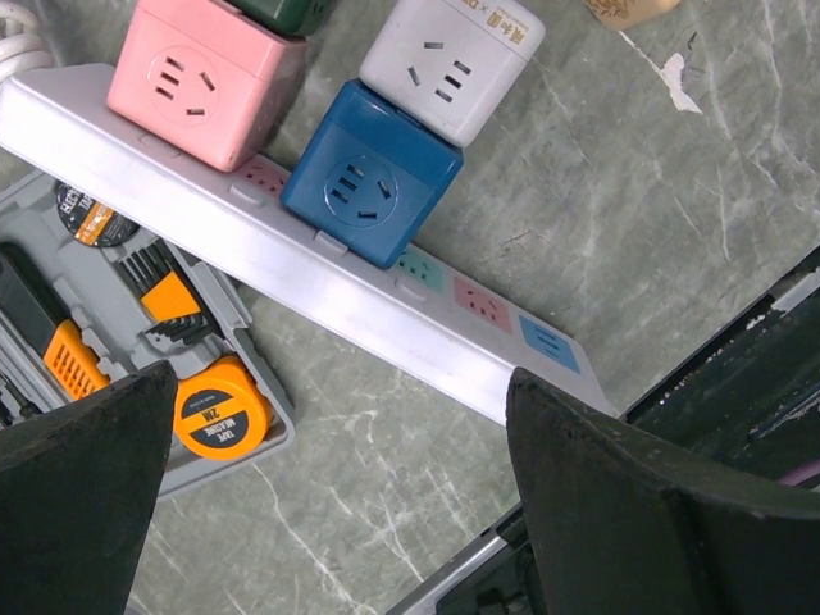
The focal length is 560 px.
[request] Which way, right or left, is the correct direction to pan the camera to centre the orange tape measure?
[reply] left
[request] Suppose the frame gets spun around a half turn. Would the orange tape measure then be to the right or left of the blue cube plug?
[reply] right
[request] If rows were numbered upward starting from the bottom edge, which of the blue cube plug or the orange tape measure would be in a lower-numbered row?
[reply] the orange tape measure
